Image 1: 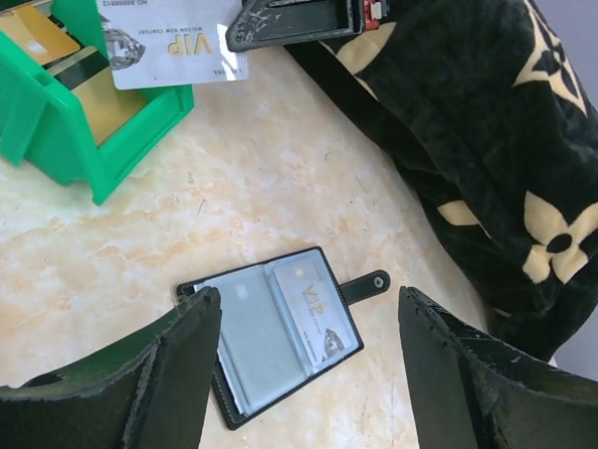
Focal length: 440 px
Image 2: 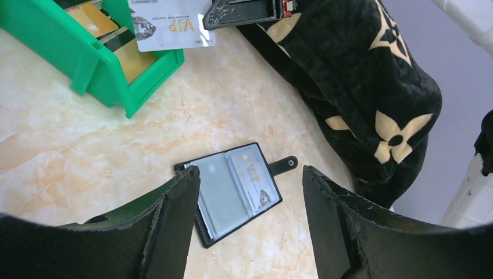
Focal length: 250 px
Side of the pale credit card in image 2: left.
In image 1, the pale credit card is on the left.
